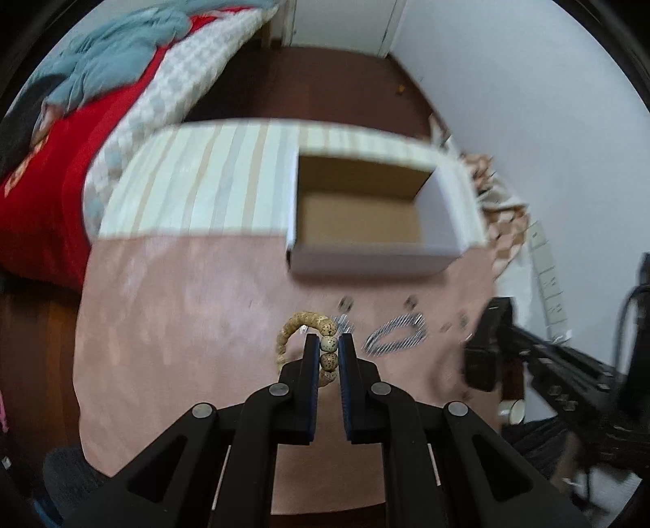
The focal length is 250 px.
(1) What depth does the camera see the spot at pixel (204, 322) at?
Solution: ~236 millimeters.
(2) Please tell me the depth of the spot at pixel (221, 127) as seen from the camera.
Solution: ~338 millimeters.
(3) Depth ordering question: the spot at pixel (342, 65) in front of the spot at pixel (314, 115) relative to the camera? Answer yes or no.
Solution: No.
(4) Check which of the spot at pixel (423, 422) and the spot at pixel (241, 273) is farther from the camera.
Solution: The spot at pixel (241, 273).
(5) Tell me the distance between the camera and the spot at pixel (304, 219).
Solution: ~293 millimeters.
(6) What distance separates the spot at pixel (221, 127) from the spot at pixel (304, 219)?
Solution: ~241 millimeters.
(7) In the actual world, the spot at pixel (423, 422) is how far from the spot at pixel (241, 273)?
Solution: ~237 millimeters.
